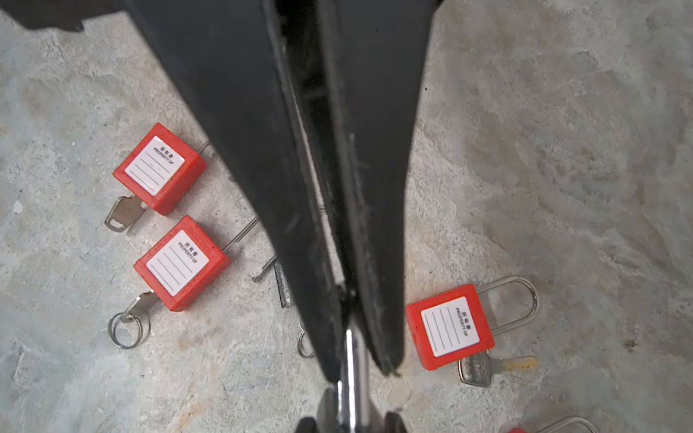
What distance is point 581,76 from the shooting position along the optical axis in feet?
1.02

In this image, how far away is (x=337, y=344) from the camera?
0.07 m

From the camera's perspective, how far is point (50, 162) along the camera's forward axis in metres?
0.29

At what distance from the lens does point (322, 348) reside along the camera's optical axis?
0.07m

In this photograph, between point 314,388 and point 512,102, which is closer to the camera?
point 314,388

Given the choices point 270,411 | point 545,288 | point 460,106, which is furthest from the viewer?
point 460,106

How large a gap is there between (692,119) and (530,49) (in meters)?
0.13

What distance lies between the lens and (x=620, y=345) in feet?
0.90

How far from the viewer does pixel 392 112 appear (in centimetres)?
6.1

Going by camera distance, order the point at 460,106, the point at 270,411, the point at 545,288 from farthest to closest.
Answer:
the point at 460,106, the point at 545,288, the point at 270,411

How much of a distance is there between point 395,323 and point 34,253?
0.983ft

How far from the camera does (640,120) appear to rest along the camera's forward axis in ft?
1.00

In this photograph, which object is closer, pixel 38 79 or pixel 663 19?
pixel 38 79

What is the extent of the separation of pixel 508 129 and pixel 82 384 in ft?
1.10

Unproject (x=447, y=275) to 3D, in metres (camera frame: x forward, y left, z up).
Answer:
(0.280, -0.069, -0.038)

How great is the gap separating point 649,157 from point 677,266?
7.5 centimetres

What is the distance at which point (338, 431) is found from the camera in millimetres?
75

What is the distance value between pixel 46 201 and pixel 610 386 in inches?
15.89

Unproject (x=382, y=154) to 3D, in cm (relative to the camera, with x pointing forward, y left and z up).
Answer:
(6.3, -0.5, 0.9)

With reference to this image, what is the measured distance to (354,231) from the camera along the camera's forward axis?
6.8 centimetres

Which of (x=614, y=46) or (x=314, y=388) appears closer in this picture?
(x=314, y=388)

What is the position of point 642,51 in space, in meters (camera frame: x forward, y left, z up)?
(0.317, -0.232, 0.121)

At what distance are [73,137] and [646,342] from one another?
42.5 cm
